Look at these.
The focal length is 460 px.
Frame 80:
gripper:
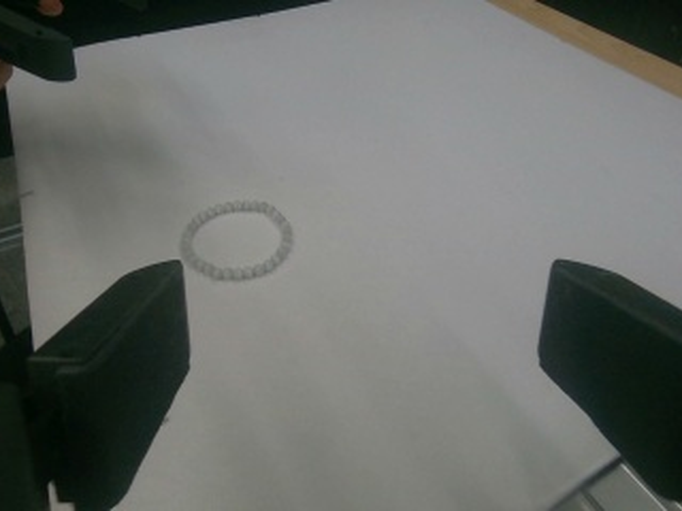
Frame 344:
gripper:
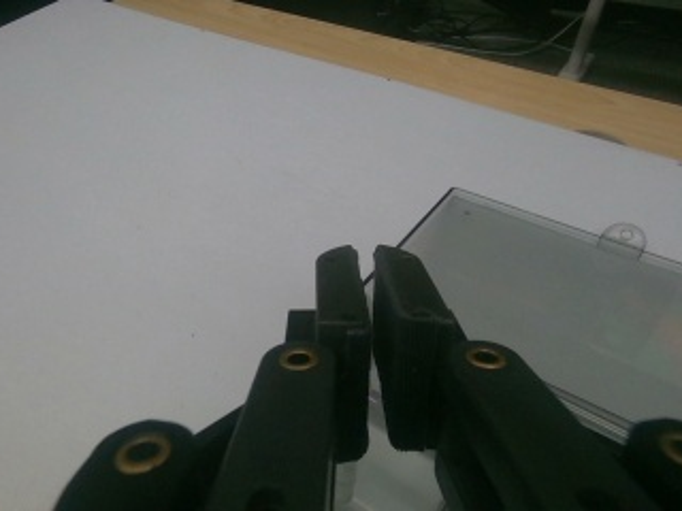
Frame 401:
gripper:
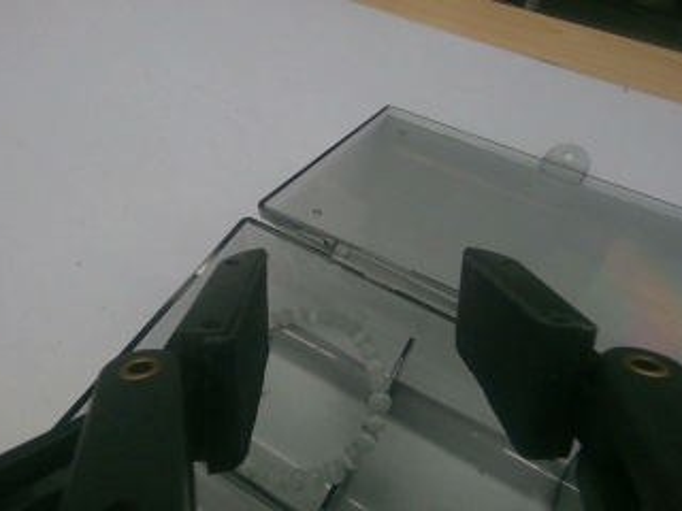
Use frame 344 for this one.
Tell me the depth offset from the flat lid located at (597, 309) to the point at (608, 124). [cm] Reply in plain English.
Relative to the camera, the point at (608, 124) is deeper than the flat lid located at (597, 309) by 11.7 cm.
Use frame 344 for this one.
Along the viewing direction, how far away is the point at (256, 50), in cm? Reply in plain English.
The distance between the lens and the point at (256, 50) is 40.2 cm.
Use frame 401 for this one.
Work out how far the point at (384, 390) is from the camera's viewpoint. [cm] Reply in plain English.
Seen from the camera, the point at (384, 390) lies at a depth of 15.7 cm.
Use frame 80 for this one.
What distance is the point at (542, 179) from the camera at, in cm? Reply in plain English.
From the look of it, the point at (542, 179) is 32.5 cm from the camera.
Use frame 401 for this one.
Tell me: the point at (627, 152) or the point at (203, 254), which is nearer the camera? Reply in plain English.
Looking at the point at (627, 152) and the point at (203, 254), the camera sits closer to the point at (203, 254).
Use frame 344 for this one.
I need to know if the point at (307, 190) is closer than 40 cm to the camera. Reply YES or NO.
YES.
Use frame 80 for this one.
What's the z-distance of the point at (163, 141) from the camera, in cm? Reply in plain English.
Relative to the camera, the point at (163, 141) sits at a depth of 34.0 cm.
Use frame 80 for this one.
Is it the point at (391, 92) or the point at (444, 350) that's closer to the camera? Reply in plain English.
Comparing how far the point at (391, 92) and the point at (444, 350) are from the camera, the nearer is the point at (444, 350).
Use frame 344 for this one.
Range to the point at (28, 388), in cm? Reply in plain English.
The image puts the point at (28, 388) at a depth of 20.4 cm.
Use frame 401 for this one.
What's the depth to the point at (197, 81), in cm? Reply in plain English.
The point at (197, 81) has a depth from the camera of 25.8 cm.
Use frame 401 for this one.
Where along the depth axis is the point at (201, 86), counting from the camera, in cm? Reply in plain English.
The depth of the point at (201, 86) is 25.6 cm.
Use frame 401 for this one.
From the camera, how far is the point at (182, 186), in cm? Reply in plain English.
The distance between the lens and the point at (182, 186) is 21.1 cm.
